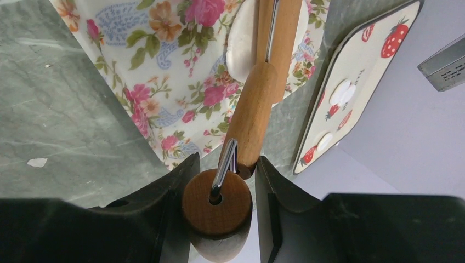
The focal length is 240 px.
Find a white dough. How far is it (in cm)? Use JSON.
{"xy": [241, 52], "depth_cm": 21.3}
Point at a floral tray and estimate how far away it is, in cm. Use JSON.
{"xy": [152, 41], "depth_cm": 15.5}
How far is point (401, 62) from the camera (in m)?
0.531
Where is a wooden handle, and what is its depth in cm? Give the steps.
Position in the image: (250, 116)
Edge pixels: (233, 114), (267, 124)
Apparent size = √((267 − 233)² + (124 − 114)²) = 35 px
True size ≈ 2.3 cm
Depth = focal length × true size / apparent size = 240 × 2.3 / 35 = 15.8 cm
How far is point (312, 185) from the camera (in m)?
0.691
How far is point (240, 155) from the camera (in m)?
0.135
